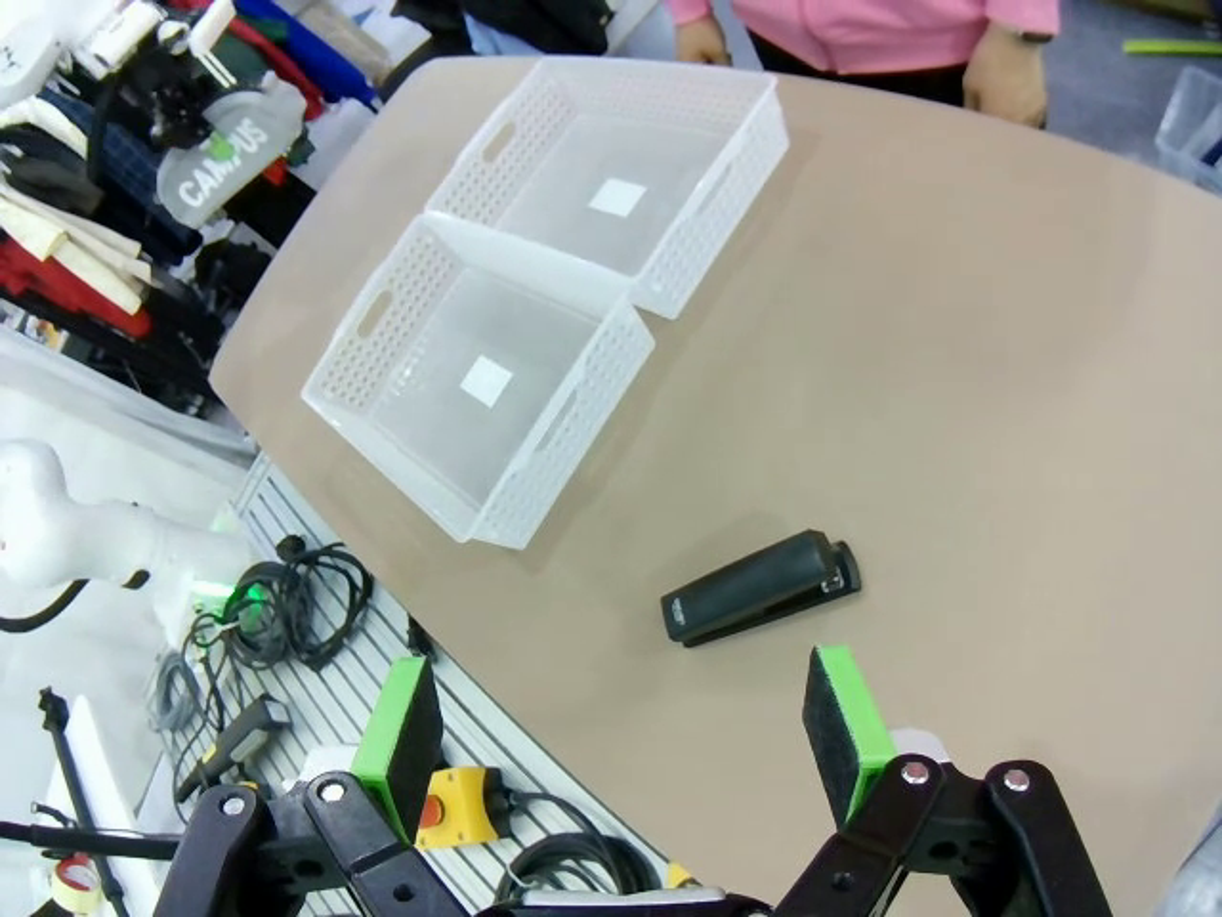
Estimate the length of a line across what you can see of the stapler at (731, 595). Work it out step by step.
Actual size: about 12.1 cm
Edge pixels: (664, 619), (852, 554)
Size in pixels = sqrt((852 - 664)^2 + (619 - 554)^2) = 199 px
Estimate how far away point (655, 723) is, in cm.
43.4
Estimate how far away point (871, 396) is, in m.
0.436
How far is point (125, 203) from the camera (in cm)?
143.3
